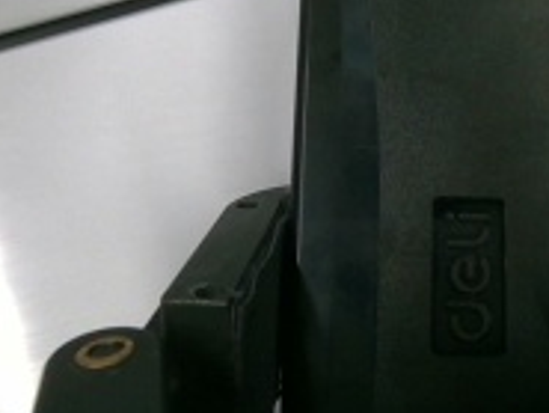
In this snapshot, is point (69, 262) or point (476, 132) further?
point (69, 262)

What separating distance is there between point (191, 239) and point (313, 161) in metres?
0.04

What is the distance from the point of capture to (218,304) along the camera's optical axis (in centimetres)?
6.3

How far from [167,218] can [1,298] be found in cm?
2.9

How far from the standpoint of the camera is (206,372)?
0.07m

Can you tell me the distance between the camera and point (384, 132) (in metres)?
0.08

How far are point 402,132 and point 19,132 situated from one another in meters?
0.07

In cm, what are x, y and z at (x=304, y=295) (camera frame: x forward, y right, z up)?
(7.6, 0.4, -1.0)

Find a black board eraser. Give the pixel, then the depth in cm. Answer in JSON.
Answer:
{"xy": [458, 99], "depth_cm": 7.5}

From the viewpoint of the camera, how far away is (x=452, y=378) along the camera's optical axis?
7.2 cm

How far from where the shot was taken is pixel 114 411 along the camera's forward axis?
2.22 inches

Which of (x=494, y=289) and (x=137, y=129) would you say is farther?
(x=137, y=129)

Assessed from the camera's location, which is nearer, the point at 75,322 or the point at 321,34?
the point at 321,34

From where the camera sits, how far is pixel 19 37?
122 millimetres

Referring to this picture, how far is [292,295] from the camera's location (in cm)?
7.8

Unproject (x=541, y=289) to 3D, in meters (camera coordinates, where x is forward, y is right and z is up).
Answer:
(0.071, 0.031, -0.010)

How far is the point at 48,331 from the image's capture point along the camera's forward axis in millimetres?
113

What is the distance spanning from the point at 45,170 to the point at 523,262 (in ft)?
0.27
